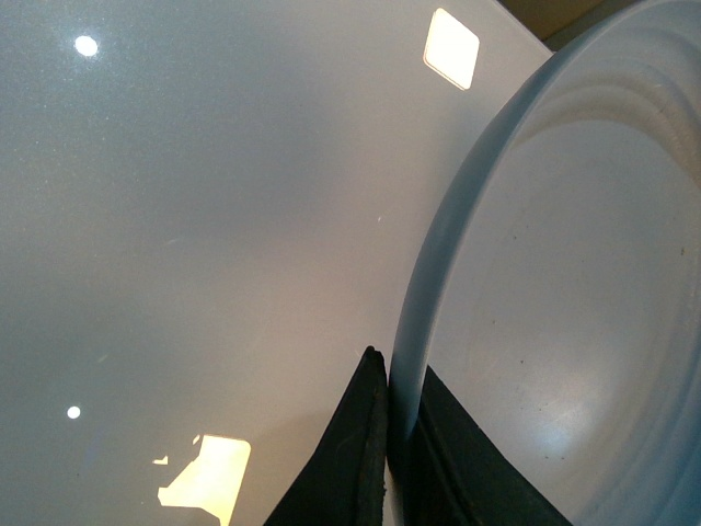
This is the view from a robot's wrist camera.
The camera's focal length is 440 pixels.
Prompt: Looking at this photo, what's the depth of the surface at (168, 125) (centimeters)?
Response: 34

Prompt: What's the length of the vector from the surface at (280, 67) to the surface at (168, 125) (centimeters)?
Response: 12

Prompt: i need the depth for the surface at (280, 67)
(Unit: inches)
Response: 16

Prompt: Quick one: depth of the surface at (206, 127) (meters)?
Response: 0.36

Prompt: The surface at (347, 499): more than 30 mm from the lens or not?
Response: Yes.

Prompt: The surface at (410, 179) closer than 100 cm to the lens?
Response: Yes.

